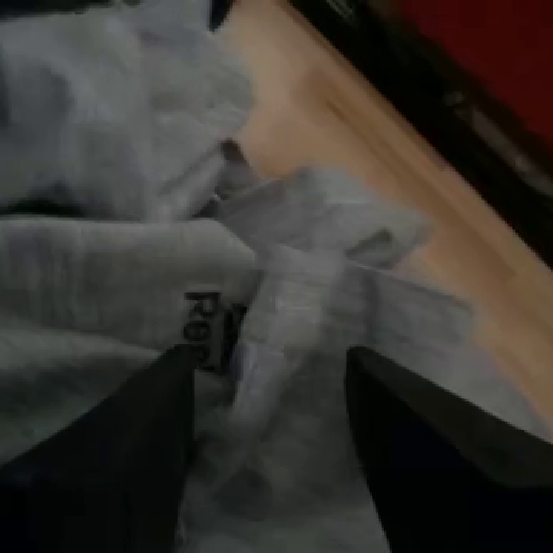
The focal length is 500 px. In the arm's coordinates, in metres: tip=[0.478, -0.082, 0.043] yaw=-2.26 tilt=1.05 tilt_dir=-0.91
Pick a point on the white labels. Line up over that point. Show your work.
White labels: at (303, 292)
Going straight down, the gripper lands at: (256, 380)
Error right in the image ~ 0.010 m
Error up in the image ~ 0.022 m
Image right, in the arm's axes = (cos(yaw), sin(yaw)) = (cos(-2.26), sin(-2.26)) = (-0.636, -0.772)
Image up, in the arm's axes = (-sin(yaw), cos(yaw)) = (0.772, -0.636)
Move = error right * image right + error up * image up = 0.010 * (-0.636, -0.772) + 0.022 * (0.772, -0.636) = (0.011, -0.022) m
Goal = tip + move = (0.478, -0.082) + (0.011, -0.022) = (0.489, -0.104) m
Distance to move = sqrt(0.011**2 + (-0.022)**2) = 0.025 m
Lined up before the move (within 0.02 m)? 0.025 >= 0.02, so no
